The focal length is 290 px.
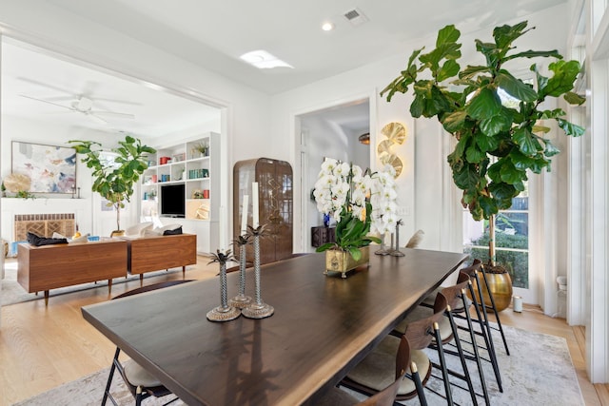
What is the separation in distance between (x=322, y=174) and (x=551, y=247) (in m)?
2.84

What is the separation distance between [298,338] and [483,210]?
2.45 metres

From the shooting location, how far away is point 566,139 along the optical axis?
280 cm

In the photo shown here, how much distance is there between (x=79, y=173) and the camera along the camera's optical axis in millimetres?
7219

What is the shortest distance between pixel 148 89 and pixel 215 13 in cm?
258

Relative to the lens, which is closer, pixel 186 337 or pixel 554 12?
pixel 186 337

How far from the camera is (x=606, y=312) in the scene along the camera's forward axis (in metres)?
1.79

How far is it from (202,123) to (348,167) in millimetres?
6549

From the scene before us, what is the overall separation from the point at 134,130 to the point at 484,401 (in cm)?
872

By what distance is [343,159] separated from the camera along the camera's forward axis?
7199mm

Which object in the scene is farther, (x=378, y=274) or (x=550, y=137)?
(x=550, y=137)

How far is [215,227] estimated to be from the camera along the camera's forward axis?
6.33m

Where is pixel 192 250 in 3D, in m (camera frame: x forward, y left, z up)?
(4.73, 1.80, -0.77)

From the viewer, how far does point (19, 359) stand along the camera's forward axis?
7.06 ft

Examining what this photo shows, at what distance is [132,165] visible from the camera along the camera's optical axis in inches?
187

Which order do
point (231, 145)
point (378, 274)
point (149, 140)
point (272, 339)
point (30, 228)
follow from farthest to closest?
point (149, 140) → point (30, 228) → point (231, 145) → point (378, 274) → point (272, 339)

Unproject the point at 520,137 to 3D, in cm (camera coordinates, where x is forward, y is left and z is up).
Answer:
(205, -151, 46)

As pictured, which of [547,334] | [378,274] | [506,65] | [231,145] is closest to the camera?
[378,274]

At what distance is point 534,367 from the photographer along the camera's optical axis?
2.01 m

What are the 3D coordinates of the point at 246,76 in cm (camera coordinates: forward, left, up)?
(451, 88, 194)

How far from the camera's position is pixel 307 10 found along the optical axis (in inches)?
118

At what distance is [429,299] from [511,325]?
47.4 inches

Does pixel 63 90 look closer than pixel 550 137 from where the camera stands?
No
